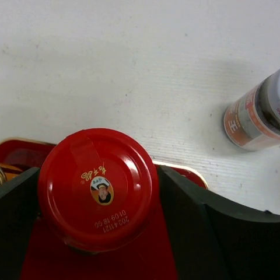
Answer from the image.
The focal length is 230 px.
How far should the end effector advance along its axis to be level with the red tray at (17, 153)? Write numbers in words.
eight centimetres
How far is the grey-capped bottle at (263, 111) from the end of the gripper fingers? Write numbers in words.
fifteen centimetres
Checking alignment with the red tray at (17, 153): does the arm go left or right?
left
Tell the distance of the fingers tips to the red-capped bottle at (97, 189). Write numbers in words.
three centimetres
